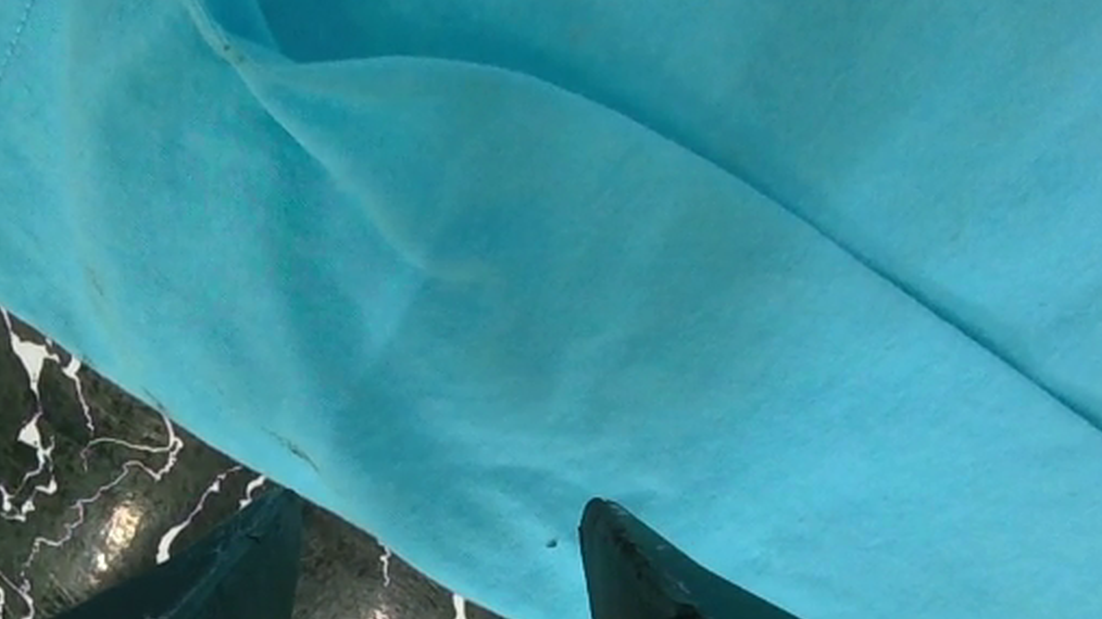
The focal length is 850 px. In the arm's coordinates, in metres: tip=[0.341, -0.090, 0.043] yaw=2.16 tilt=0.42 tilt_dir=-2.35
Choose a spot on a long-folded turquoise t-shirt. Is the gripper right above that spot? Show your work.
Long-folded turquoise t-shirt: at (711, 209)
Spot straight below the gripper: (455, 440)
Gap right in the picture ≈ 0.045 m
Gap up in the picture ≈ 0.049 m
Picture right, in the arm's axes = (cos(yaw), sin(yaw)) = (cos(2.16), sin(2.16)) = (-0.556, 0.831)
Picture up, in the arm's axes = (-sin(yaw), cos(yaw)) = (-0.831, -0.556)
Move = gap right * picture right + gap up * picture up = 0.045 * (-0.556, 0.831) + 0.049 * (-0.831, -0.556) = (-0.066, 0.010) m
Target = tip + move = (0.341, -0.090) + (-0.066, 0.010) = (0.275, -0.080) m
Length of the move = sqrt((-0.066)^2 + 0.010^2) = 0.067 m
Lined up (within 0.02 m)? 0.067 >= 0.02, so no
